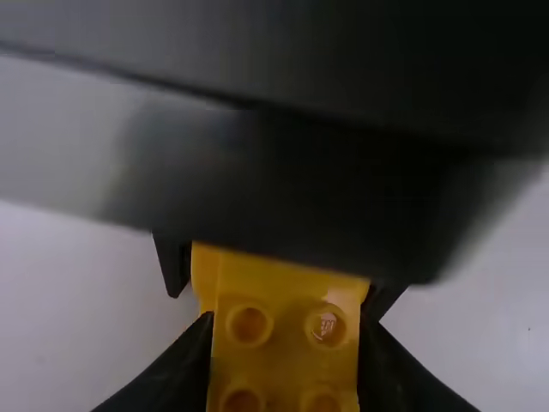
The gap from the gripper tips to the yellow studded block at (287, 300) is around 1.6 centimeters.
